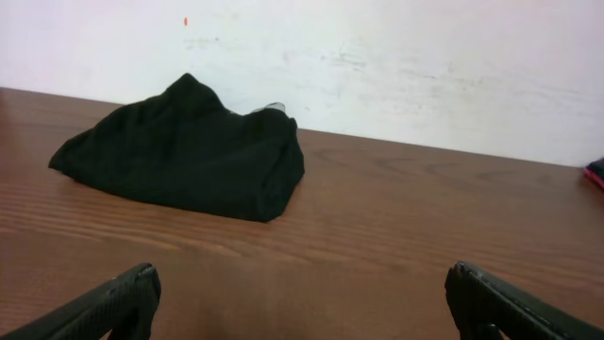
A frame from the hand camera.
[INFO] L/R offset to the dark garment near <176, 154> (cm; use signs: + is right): -17.2
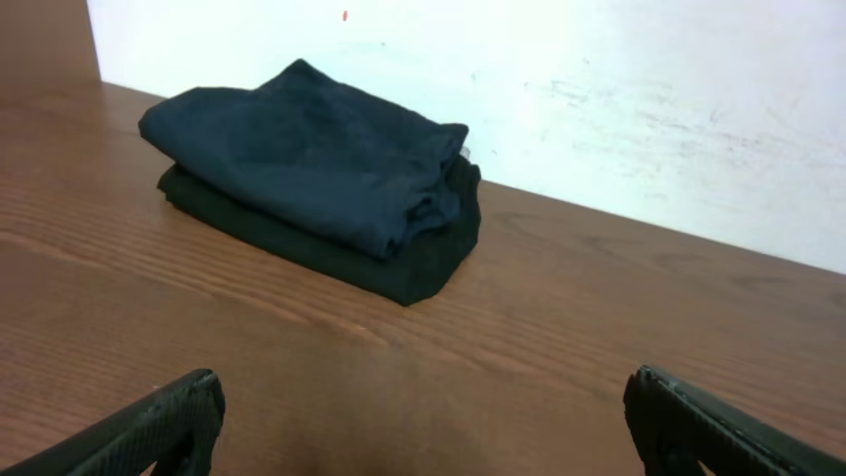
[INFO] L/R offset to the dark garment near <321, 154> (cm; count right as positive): -10.5
